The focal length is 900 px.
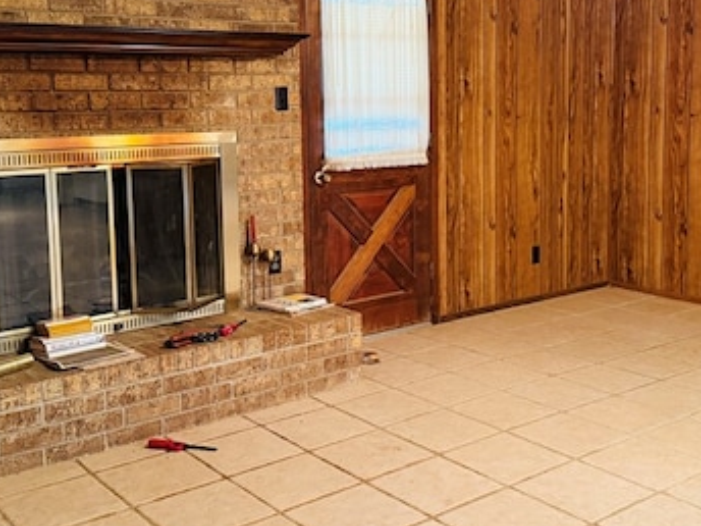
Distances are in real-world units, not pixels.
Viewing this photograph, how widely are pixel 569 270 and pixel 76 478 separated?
3.69m

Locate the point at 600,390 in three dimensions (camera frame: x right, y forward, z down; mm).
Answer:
(1123, 4055, 568)

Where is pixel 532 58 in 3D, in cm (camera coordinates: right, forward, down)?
(114, 551, -128)

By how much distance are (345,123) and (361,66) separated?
1.04 ft

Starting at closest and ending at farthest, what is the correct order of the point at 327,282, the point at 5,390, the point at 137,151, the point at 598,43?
the point at 5,390
the point at 137,151
the point at 327,282
the point at 598,43

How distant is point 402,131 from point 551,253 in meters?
1.51

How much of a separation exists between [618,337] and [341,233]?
5.34 feet

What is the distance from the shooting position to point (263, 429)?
3.70 metres

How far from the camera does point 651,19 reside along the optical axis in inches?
225

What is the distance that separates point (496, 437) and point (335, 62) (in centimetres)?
214

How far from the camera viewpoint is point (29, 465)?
11.1ft

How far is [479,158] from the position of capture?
5.35 meters

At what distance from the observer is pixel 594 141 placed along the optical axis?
5.96 metres

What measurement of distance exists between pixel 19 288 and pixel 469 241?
265cm

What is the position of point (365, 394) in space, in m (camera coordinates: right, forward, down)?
(0.07, 4.07, 0.58)

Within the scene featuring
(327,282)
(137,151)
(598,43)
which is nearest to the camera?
(137,151)

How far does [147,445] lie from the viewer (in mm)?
3554

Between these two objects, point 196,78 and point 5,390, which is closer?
point 5,390

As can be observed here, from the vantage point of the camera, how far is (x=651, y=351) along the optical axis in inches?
183

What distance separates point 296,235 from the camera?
4.54 meters

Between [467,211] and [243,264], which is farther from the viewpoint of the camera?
[467,211]

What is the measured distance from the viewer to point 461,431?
11.8ft

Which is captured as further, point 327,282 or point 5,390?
point 327,282
